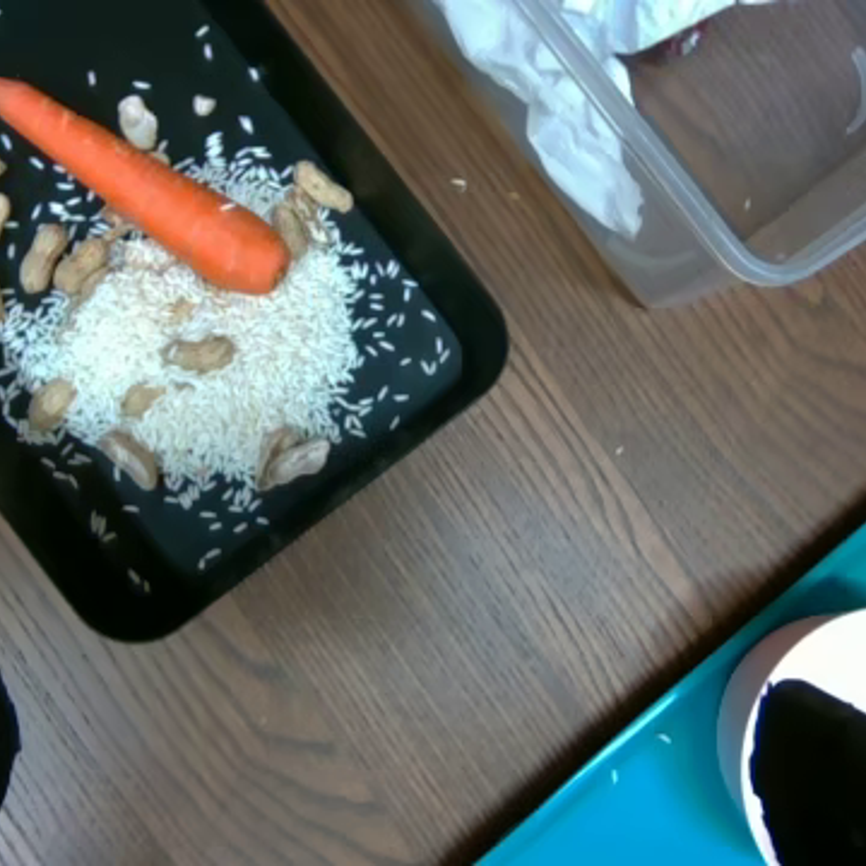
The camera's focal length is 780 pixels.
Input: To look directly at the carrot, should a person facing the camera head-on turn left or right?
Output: Right.
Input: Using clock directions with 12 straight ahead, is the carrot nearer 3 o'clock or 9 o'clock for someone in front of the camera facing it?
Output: 3 o'clock.
